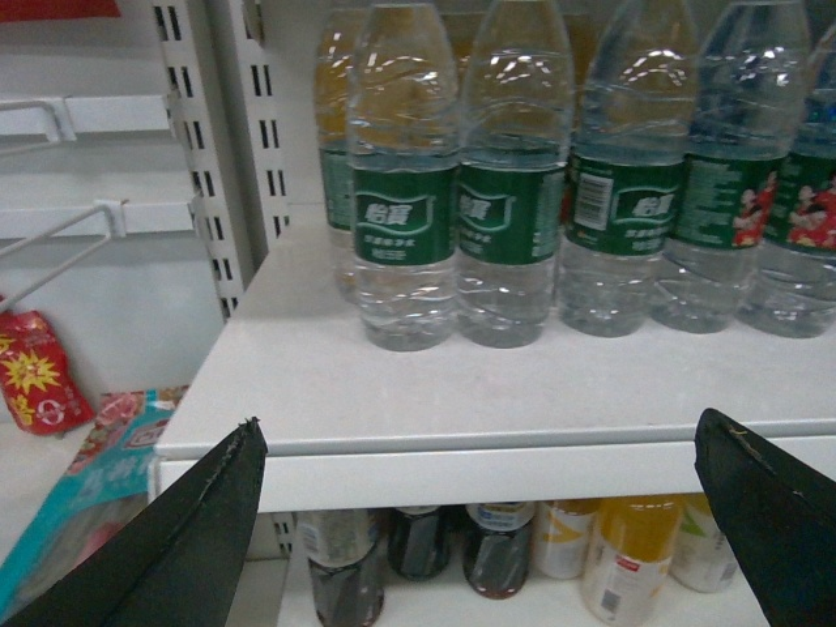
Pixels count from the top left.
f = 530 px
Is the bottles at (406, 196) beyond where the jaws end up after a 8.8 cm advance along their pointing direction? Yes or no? yes
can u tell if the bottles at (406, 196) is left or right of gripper left
